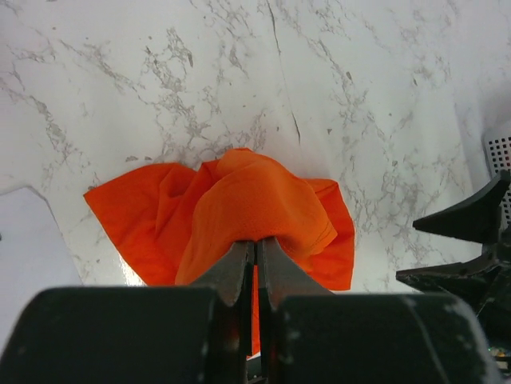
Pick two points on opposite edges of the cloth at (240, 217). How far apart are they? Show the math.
True span ≈ 34.9 cm
Opposite edges: (95, 214), (351, 221)
Span in pixels = √((351 - 95)² + (221 - 214)²) = 256 px
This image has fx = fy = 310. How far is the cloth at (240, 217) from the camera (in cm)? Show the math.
Depth = focal length × true span / span in pixels = 310 × 34.9 / 256 = 42.3 cm
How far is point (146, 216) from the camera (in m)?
0.407
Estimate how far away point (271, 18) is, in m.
0.478
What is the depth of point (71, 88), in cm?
40.3
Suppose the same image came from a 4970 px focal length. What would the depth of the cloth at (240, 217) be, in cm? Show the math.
Depth = focal length × true span / span in pixels = 4970 × 34.9 / 256 = 677.6 cm
